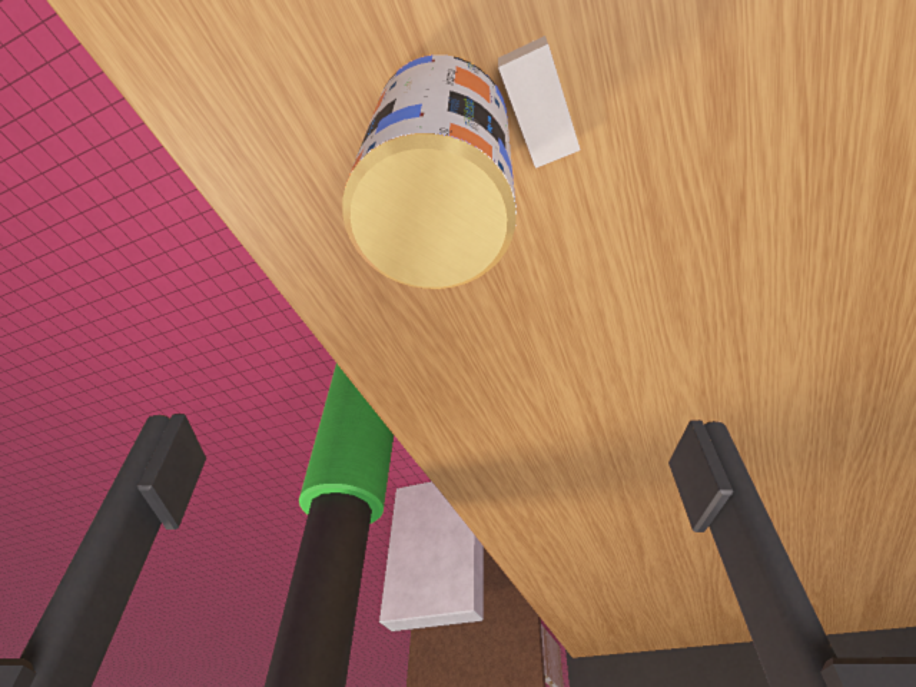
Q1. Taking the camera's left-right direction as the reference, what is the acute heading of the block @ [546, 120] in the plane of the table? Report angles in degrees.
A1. 66 deg

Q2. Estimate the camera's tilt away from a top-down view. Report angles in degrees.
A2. 44 deg

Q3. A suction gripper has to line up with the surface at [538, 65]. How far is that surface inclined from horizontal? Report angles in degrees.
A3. 0 deg

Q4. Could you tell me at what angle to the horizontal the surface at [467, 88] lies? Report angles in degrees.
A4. 90 deg

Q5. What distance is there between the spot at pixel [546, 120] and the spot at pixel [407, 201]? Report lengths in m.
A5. 0.11 meters

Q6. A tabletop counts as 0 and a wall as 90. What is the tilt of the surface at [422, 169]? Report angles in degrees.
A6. 0 deg

